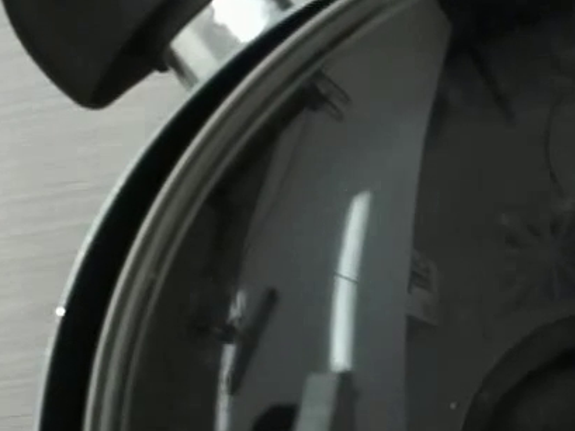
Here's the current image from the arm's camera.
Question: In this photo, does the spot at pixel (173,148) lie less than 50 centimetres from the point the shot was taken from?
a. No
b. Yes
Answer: b

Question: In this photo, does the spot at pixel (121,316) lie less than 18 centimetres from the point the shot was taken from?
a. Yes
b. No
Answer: b

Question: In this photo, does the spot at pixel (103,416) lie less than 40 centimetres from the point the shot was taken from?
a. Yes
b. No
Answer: a

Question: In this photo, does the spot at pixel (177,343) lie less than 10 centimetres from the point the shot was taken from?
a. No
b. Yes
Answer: a

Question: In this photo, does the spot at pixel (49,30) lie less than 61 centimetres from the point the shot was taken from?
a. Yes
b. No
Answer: a

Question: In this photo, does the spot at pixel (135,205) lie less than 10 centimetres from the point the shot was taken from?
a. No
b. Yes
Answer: a

